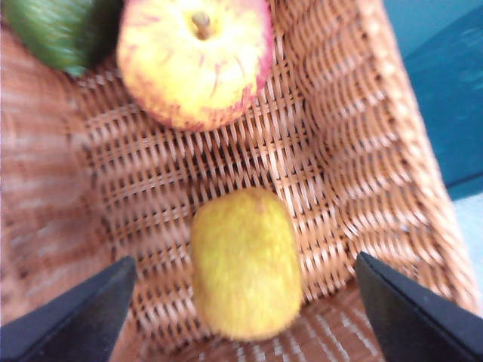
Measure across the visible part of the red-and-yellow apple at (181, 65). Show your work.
True size: about 6.6 cm
Edge pixels: (118, 65), (270, 65)
Size in pixels = 270 - 118 = 152 px
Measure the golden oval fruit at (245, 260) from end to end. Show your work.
True size: about 6.9 cm
Edge pixels: (239, 190), (252, 340)
Size in pixels = sqrt((252 - 239)^2 + (340 - 190)^2) = 151 px
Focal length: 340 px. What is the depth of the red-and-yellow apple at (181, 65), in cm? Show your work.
Depth = focal length * true size / size in pixels = 340 * 6.6 / 152 = 14.8 cm
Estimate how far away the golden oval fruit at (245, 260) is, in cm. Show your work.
Depth = focal length * true size / size in pixels = 340 * 6.9 / 151 = 15.5 cm
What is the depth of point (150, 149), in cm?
19.9
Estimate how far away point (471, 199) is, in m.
0.225
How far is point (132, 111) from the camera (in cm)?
19.9
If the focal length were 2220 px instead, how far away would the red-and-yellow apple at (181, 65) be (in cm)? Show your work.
Depth = focal length * true size / size in pixels = 2220 * 6.6 / 152 = 96.4 cm
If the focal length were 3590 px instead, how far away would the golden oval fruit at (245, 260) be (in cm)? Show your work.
Depth = focal length * true size / size in pixels = 3590 * 6.9 / 151 = 164.0 cm
